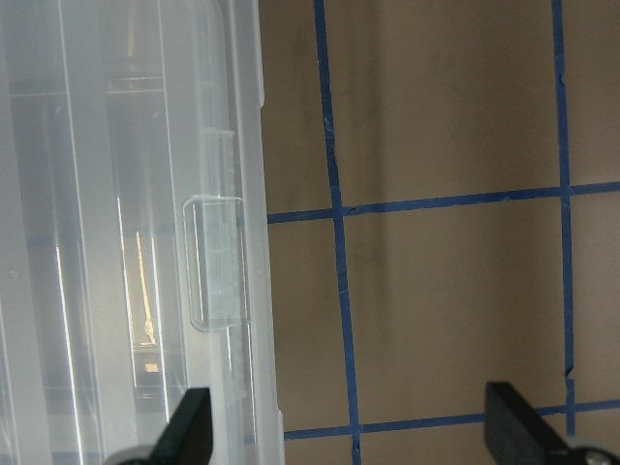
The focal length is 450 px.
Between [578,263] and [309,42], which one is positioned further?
[578,263]

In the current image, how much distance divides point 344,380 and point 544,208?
278mm

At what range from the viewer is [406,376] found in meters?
0.487

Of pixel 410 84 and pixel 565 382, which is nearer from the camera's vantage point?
pixel 410 84

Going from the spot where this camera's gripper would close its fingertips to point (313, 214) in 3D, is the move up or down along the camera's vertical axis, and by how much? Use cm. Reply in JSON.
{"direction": "up", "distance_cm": 7.6}

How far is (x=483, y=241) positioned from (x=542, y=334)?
4.79 inches

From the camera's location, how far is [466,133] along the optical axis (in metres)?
0.459

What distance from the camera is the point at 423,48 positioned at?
17.65 inches

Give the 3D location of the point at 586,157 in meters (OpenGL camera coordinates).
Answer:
(0.283, 0.078, -0.463)

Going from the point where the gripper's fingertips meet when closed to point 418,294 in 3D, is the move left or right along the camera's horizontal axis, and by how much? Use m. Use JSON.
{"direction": "right", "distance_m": 0.101}

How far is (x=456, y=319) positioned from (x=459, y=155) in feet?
0.566

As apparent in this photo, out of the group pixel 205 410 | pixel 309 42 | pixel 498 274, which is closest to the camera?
pixel 205 410

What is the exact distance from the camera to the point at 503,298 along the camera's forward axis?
479 millimetres

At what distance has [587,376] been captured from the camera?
19.30 inches

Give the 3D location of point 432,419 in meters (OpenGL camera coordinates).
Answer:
(0.132, -0.205, -0.493)

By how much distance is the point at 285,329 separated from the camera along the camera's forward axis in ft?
1.570

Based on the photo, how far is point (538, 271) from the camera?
0.476m

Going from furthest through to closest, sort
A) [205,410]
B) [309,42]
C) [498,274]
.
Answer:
1. [498,274]
2. [309,42]
3. [205,410]

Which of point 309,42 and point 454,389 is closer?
point 309,42

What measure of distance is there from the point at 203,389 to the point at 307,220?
330 mm

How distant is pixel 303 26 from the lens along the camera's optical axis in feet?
1.456

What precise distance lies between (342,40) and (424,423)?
414mm

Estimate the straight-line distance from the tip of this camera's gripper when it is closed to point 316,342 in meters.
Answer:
0.326

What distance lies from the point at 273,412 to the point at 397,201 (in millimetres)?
244

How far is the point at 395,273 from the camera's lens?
18.65 inches

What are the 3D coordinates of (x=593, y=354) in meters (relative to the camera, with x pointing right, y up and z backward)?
(0.306, -0.132, -0.487)

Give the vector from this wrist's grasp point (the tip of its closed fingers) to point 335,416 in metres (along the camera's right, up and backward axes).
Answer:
(0.014, -0.142, -0.330)
